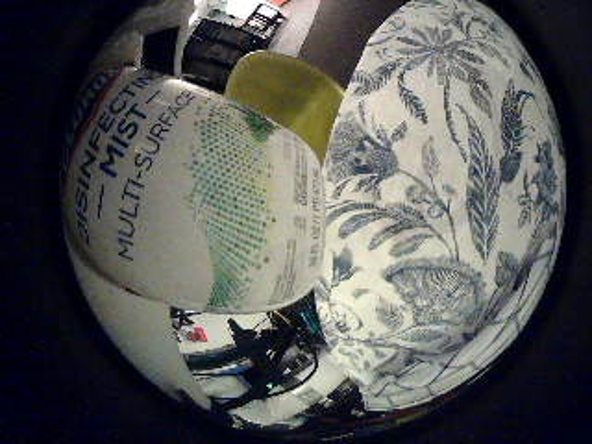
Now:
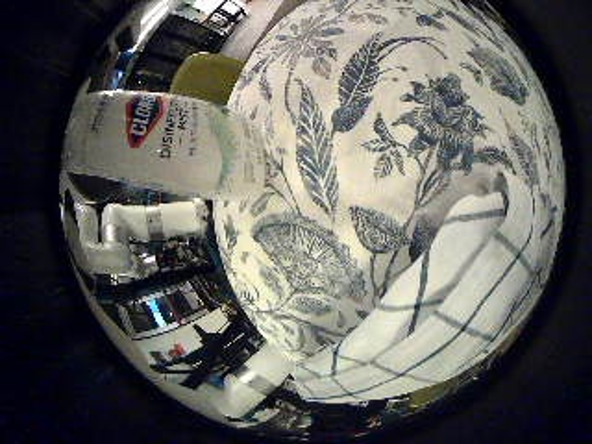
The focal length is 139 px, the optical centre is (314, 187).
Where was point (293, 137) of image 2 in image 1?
[464, 177]
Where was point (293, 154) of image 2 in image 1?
[463, 196]
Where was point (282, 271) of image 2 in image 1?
[411, 309]
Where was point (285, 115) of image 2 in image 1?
[452, 147]
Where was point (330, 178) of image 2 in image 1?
[493, 226]
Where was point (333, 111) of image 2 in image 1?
[500, 159]
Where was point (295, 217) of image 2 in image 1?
[451, 262]
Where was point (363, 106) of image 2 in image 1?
[519, 160]
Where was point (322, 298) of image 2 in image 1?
[442, 328]
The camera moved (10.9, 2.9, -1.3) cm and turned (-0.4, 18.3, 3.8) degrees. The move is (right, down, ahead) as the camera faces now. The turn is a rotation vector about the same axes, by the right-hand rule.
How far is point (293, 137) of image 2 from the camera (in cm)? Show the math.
In image 1: (464, 177)
Lens distortion: too large to triangulate
Depth ≈ 12.1 cm
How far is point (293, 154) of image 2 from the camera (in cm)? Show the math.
In image 1: (463, 196)
Lens distortion: too large to triangulate
Depth ≈ 12.1 cm
